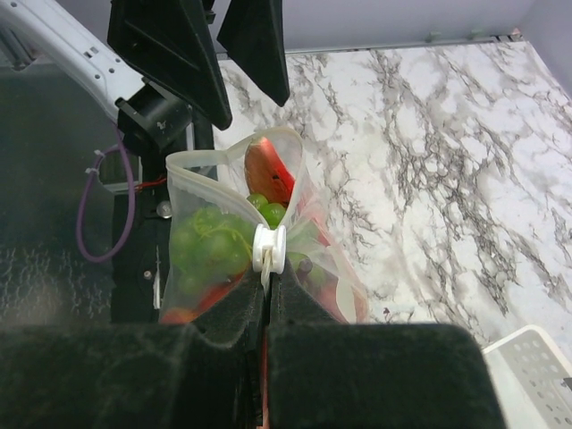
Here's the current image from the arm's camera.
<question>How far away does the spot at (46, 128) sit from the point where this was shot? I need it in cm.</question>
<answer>57.7</answer>
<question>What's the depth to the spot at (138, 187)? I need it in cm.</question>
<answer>53.0</answer>
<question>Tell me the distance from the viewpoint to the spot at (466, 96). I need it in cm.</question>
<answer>67.7</answer>
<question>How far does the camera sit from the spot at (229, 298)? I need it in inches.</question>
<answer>3.8</answer>
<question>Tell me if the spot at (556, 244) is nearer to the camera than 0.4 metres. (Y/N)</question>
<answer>N.</answer>
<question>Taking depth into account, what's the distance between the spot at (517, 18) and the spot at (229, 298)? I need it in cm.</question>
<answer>99.2</answer>
